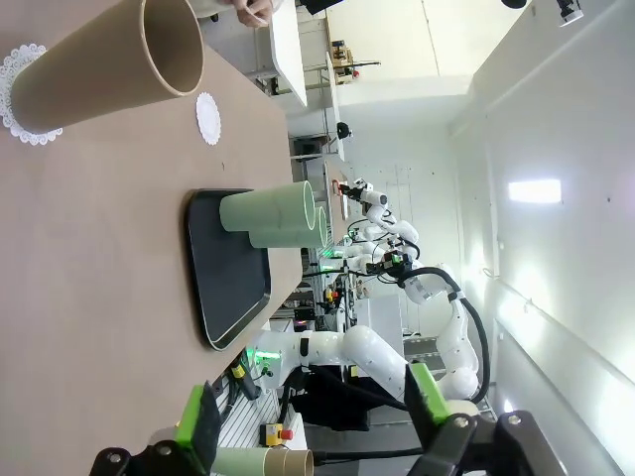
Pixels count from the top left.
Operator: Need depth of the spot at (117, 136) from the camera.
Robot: Estimated at 36cm.
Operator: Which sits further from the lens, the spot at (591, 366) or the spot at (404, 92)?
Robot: The spot at (404, 92) is farther.
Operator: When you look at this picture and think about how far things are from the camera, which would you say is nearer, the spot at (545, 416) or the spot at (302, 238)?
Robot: The spot at (302, 238) is closer to the camera.
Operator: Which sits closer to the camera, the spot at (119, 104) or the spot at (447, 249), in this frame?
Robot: The spot at (119, 104) is nearer the lens.
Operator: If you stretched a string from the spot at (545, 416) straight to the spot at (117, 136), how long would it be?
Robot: Estimated: 395cm.
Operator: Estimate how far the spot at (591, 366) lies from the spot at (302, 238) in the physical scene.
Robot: Roughly 294cm in a straight line.
